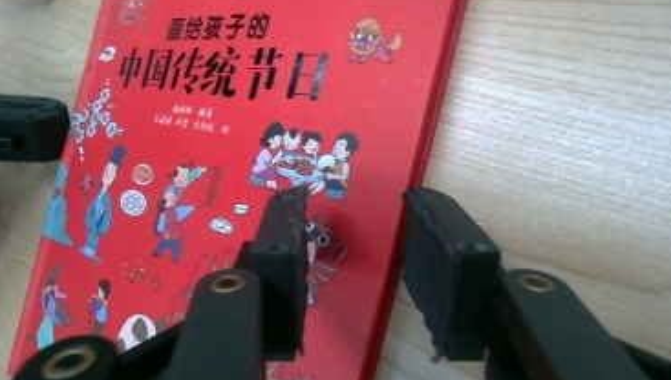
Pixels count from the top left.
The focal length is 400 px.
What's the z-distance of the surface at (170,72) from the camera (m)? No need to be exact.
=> About 0.16 metres
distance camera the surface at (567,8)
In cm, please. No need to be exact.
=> About 10 centimetres
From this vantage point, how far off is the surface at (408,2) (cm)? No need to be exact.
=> About 10 centimetres
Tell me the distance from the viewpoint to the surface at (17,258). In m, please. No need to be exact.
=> About 0.22 metres
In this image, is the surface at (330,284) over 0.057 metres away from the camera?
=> Yes
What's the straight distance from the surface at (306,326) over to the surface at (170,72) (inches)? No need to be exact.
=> About 5 inches
